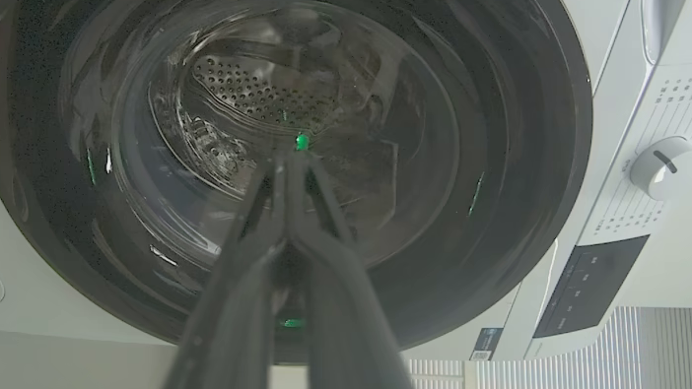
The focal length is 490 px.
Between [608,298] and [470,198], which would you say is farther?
[608,298]

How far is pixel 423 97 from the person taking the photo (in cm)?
41.2

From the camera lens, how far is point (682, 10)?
39.0 cm

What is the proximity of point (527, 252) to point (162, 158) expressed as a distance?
0.365m

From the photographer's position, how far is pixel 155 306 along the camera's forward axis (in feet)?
1.656

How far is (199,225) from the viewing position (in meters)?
0.522

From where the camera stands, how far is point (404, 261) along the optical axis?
506 mm

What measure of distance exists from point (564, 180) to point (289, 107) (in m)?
0.253

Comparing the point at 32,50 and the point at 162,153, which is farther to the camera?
the point at 162,153

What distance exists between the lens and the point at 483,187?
443 millimetres

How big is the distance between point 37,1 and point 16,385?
0.725 meters

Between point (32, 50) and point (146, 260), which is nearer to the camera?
point (32, 50)

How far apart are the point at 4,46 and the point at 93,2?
0.275ft

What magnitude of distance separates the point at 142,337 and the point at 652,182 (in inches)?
23.16

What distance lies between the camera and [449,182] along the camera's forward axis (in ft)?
1.494

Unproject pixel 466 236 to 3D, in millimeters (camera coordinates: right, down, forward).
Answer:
(112, 39, 472)

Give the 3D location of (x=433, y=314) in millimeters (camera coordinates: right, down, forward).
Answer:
(87, 121, 519)

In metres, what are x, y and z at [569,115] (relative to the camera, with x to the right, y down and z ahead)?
(0.175, -0.063, 0.391)

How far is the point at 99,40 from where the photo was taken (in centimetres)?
34.5

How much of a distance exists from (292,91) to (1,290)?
440 millimetres

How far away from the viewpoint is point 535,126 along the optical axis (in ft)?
1.300
